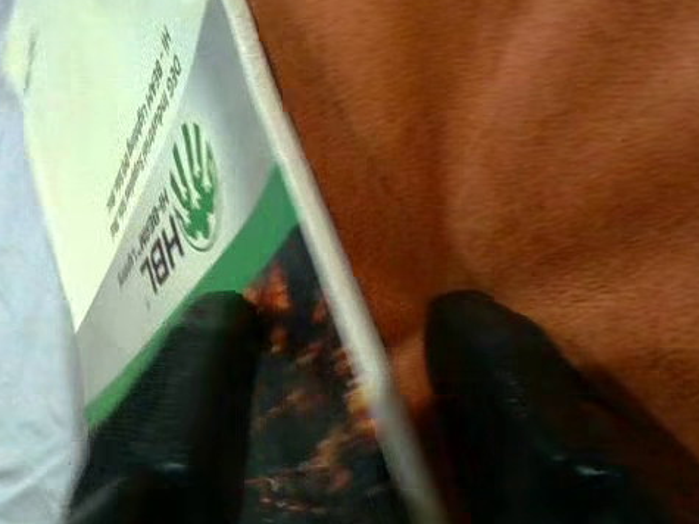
Taking the spot at column 181, row 44 as the closer one, how much farther is the spot at column 8, row 379?
a. 12.8 cm
b. 27.7 cm
Answer:
a
Need depth of the spot at column 565, row 143 from the camera.
a. 9.3 cm
b. 4.5 cm
Answer:
a
What's the distance from my viewpoint to the spot at column 584, row 343?
a. 4.2 cm
b. 2.0 cm
c. 9.1 cm
Answer:
c
